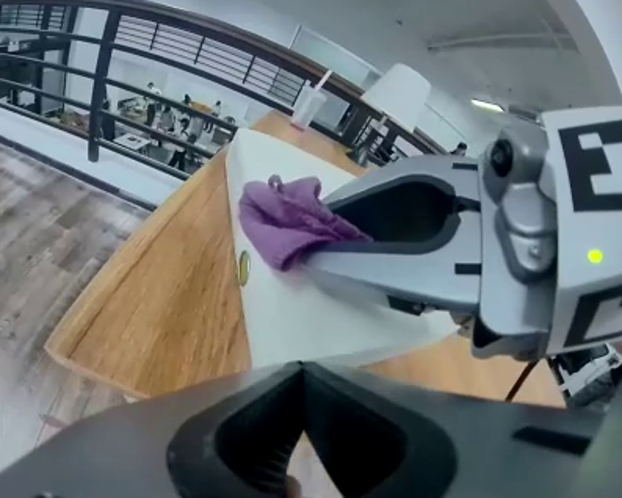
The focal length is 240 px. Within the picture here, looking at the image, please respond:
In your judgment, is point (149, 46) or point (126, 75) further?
point (149, 46)

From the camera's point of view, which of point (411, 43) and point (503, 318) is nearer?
point (503, 318)

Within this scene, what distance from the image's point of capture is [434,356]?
27.6 centimetres

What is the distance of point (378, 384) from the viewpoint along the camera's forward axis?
85 millimetres

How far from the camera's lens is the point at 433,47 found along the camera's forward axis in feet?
12.592

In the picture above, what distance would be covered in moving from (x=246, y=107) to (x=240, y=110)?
139mm

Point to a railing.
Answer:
(104, 69)

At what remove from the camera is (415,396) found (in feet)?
0.236

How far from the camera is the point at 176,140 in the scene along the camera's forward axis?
3.451 feet

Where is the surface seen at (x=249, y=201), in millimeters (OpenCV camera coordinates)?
(-42, -33, 156)

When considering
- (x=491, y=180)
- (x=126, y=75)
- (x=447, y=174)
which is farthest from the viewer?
(x=126, y=75)

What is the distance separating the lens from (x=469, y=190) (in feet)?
0.382

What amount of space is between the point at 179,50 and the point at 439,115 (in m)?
6.268

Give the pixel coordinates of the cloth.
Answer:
(284, 223)

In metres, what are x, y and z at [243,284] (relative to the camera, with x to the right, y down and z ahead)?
(-0.057, 0.030, 0.195)

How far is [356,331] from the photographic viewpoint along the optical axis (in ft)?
0.512

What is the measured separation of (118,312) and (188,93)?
533.1 cm

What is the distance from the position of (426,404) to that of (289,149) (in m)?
0.353

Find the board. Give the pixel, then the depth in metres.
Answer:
(311,309), 0.152 metres

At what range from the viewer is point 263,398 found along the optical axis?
0.252ft
